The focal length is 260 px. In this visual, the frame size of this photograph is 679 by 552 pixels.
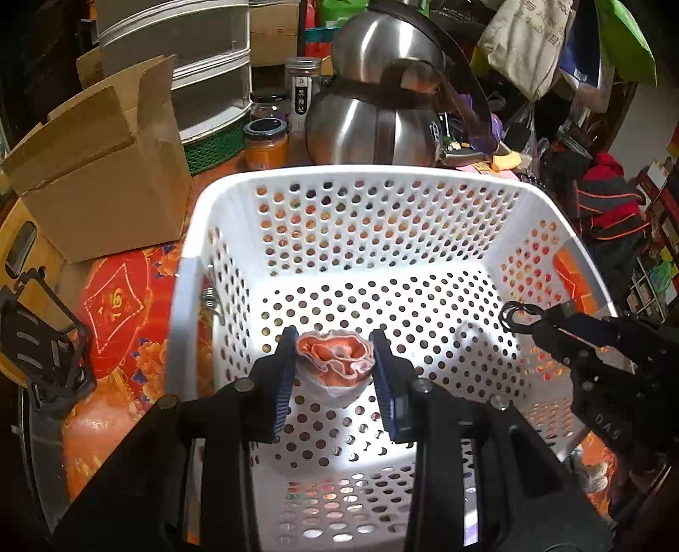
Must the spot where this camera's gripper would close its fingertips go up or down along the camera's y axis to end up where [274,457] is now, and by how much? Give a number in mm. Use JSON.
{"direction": "down", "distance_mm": 107}

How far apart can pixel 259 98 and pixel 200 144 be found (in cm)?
10.6

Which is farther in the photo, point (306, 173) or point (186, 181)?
point (186, 181)

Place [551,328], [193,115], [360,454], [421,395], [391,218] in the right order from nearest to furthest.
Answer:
[421,395], [551,328], [360,454], [391,218], [193,115]

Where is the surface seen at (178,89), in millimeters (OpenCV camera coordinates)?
(-192, -224, 226)

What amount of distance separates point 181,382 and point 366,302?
0.18 metres

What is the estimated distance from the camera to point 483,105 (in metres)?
0.20

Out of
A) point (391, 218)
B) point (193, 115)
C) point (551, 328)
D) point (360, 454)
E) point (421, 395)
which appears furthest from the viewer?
point (193, 115)

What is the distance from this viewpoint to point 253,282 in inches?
8.77

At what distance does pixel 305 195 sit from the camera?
0.18 meters

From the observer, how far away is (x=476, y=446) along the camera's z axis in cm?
5.7

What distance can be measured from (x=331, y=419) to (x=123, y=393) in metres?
0.20

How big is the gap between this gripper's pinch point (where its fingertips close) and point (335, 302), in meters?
0.10

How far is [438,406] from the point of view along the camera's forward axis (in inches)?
2.51

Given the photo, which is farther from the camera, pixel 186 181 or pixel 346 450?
pixel 186 181

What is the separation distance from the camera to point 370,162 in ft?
0.77

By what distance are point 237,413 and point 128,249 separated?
302mm

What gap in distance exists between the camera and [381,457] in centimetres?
16.1

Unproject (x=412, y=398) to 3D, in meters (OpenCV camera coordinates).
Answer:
(0.025, 0.040, 0.071)

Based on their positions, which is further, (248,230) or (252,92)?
(252,92)

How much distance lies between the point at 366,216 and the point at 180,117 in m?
0.29

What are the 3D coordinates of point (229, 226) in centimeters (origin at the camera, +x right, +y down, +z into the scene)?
(-6.9, -2.9, 16.5)

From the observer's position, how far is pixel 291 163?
0.34 m

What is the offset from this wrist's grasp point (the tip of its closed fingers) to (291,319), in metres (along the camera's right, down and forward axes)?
(-0.035, 0.009, 0.092)

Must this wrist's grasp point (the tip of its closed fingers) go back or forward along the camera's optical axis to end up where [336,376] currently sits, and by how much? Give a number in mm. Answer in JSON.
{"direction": "back", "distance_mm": 35}

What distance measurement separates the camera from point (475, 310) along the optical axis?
0.793 ft

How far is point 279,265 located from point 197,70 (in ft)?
0.90
